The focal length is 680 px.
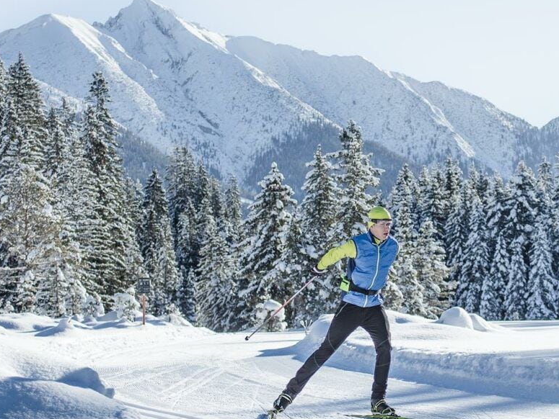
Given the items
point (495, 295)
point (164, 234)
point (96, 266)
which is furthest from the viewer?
point (164, 234)

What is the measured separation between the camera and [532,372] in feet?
31.4

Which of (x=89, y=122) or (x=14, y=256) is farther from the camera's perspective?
(x=89, y=122)

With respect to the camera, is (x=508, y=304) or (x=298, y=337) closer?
(x=298, y=337)

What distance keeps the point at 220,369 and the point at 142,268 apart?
44557 millimetres

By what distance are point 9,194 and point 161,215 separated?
33.4 metres

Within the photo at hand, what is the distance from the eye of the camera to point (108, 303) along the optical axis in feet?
138

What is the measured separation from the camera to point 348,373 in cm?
1134

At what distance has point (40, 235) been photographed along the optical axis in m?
35.0

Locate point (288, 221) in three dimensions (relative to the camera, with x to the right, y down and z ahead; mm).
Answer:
(495, 646, 37257)

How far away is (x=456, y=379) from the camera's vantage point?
33.5 feet

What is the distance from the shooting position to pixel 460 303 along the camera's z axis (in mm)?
55273

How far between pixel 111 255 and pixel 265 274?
13.0 m

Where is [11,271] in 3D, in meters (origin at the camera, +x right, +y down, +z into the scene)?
(-13.92, 3.25, 34.69)

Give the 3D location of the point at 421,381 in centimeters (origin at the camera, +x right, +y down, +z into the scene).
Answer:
(213, 260, 1048)

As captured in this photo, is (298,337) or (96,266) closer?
(298,337)

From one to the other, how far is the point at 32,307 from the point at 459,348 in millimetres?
26601

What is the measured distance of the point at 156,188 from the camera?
70872 millimetres

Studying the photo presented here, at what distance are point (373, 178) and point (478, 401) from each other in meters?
28.1

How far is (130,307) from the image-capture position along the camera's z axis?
3239 cm

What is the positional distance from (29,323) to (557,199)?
48.8 meters

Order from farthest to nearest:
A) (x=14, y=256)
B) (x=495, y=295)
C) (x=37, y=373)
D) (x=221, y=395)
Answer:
1. (x=495, y=295)
2. (x=14, y=256)
3. (x=221, y=395)
4. (x=37, y=373)

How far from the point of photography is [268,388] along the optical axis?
9589mm
